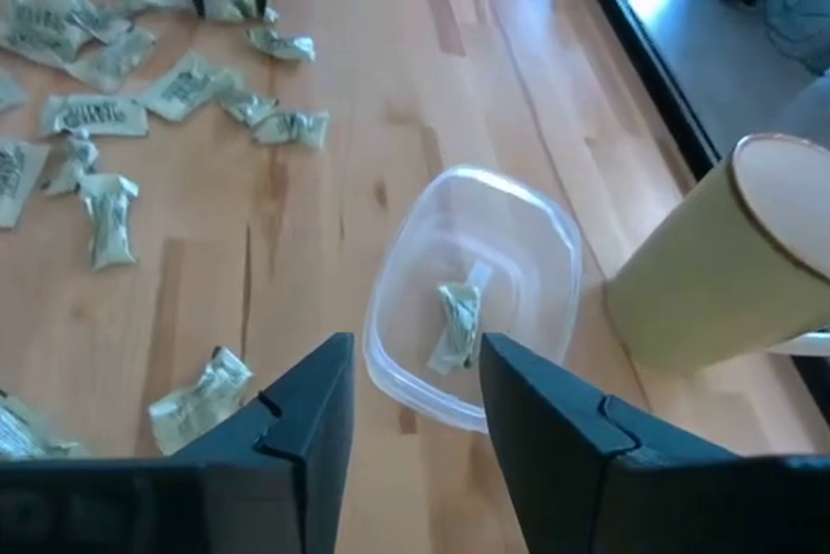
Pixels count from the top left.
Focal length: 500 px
- does the cup fall within 40 centimetres of gripper tips
Reply YES or NO.
- YES
- What's the straight-line gap from fingertip to the packet near [191, 410]?
- 15.5 centimetres
